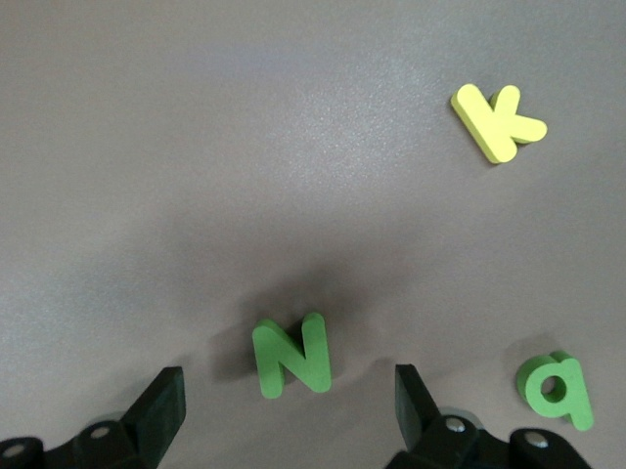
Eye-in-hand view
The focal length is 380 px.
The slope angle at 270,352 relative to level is 3°.
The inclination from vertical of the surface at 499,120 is 89°.
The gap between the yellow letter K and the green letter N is 89 mm.
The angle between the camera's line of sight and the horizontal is 84°.
